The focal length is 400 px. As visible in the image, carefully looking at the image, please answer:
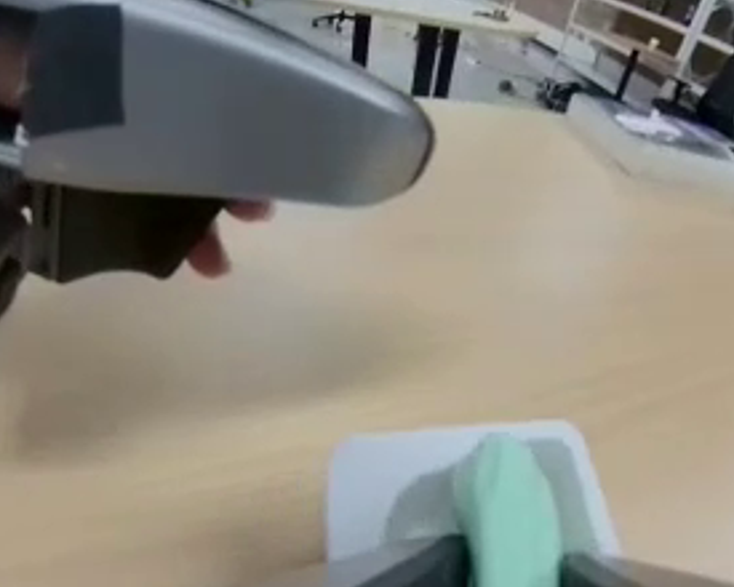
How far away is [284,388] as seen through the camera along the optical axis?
0.209 m

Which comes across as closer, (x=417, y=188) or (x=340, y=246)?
(x=340, y=246)

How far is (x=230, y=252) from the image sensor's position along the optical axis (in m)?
0.287

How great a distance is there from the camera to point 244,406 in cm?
20.1

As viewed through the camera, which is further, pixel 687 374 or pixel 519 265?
pixel 519 265

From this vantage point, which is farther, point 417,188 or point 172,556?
point 417,188

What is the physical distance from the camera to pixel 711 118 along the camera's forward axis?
6.976ft

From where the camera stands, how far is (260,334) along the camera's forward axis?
23.5 centimetres

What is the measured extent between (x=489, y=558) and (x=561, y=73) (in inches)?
208.15

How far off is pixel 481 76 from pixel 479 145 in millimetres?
3791

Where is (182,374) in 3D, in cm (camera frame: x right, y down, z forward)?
(-9.8, 4.0, 21.6)

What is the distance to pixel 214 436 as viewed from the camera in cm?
19.0

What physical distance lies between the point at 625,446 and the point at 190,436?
0.720 feet

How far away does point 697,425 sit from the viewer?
17.4 cm

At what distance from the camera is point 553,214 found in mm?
332

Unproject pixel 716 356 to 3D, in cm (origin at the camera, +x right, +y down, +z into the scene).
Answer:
(24.3, 4.1, 21.1)

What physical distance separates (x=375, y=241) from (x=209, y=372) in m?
0.140
